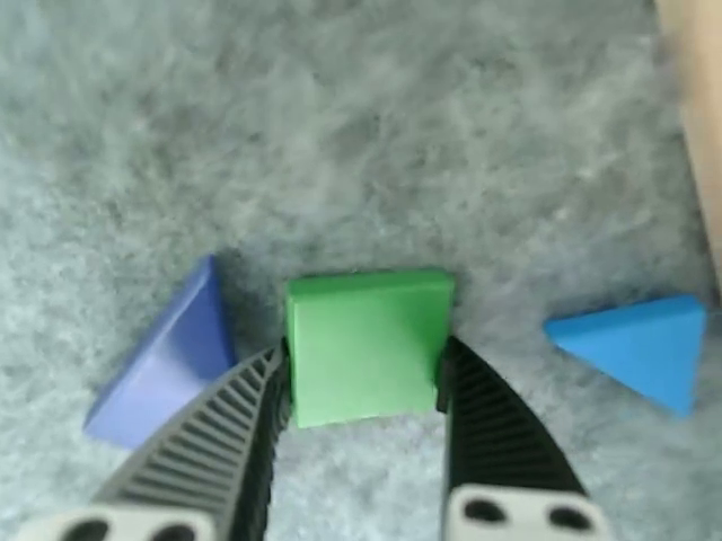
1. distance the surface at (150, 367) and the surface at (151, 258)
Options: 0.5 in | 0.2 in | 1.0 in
1.0 in
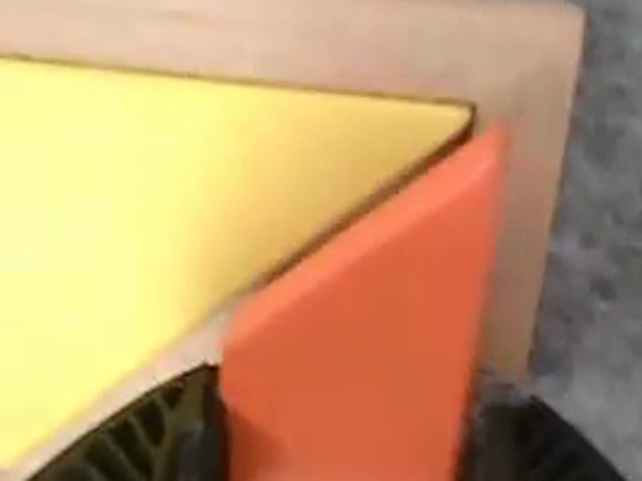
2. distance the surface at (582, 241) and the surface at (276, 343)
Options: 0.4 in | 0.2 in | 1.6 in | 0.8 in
1.6 in
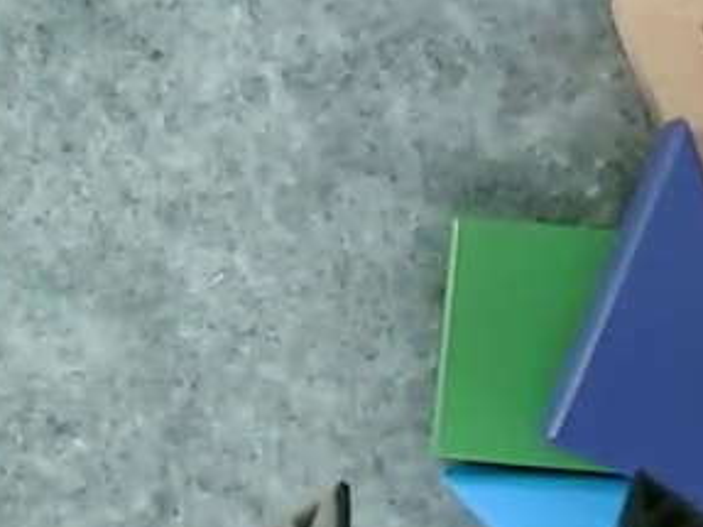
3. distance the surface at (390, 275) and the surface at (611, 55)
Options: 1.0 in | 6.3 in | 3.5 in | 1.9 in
1.9 in
